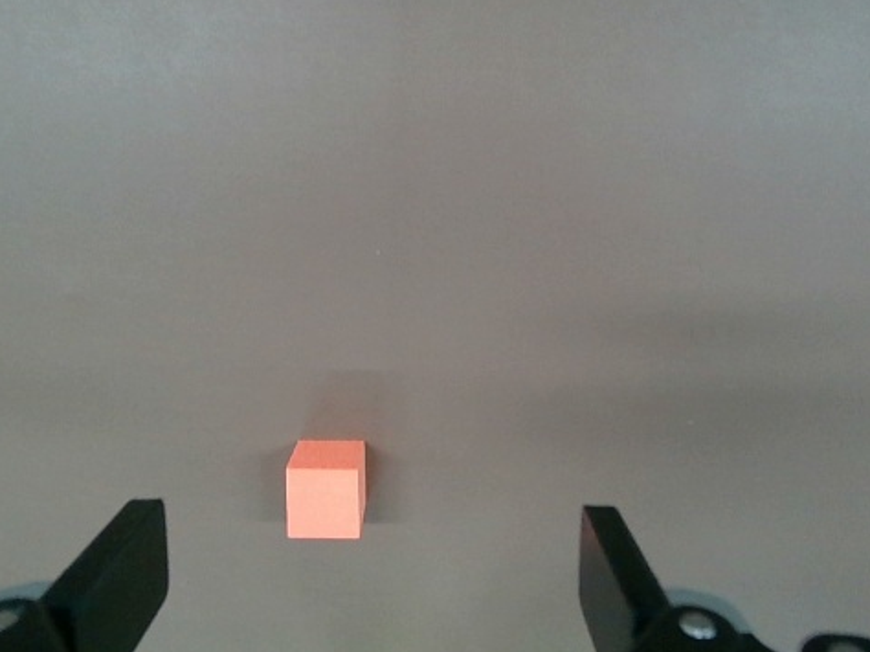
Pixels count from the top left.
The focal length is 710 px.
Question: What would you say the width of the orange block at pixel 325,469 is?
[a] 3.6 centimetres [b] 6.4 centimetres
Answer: [b] 6.4 centimetres

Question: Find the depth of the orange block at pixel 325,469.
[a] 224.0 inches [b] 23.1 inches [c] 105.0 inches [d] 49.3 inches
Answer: [b] 23.1 inches

